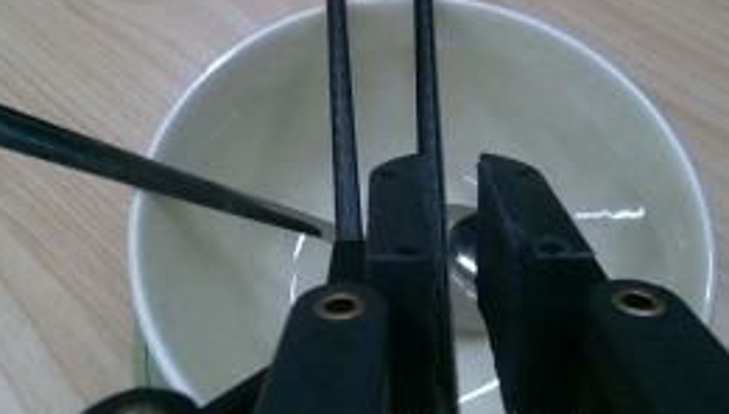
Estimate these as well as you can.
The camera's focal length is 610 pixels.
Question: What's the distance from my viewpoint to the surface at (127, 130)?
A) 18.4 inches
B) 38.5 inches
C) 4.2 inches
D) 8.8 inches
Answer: D

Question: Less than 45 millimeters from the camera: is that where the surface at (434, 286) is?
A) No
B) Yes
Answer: A

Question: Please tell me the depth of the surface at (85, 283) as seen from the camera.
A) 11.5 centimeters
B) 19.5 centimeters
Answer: B

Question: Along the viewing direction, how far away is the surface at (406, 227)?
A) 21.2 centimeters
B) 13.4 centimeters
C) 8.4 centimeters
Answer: C

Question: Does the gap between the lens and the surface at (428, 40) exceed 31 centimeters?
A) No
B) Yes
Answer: A

